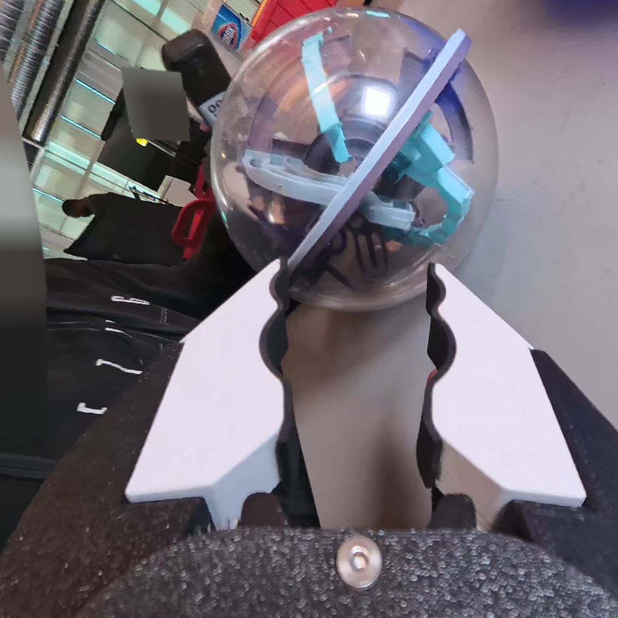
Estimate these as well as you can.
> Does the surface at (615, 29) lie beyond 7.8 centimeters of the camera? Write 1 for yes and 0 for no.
1
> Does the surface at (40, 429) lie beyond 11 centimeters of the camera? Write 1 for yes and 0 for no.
1
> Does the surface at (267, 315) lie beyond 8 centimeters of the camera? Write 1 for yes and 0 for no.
1
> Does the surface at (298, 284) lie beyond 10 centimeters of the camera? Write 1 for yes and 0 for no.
1
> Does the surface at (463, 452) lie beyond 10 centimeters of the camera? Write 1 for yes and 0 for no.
0
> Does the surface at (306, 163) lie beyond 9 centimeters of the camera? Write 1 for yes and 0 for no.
1
